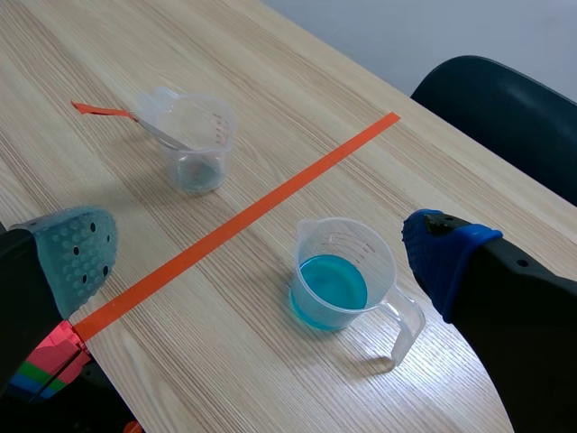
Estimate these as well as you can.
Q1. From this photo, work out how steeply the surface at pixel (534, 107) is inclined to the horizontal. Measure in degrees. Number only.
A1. 42

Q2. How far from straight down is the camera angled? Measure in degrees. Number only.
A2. 36

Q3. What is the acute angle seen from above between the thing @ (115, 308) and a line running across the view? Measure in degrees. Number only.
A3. 45

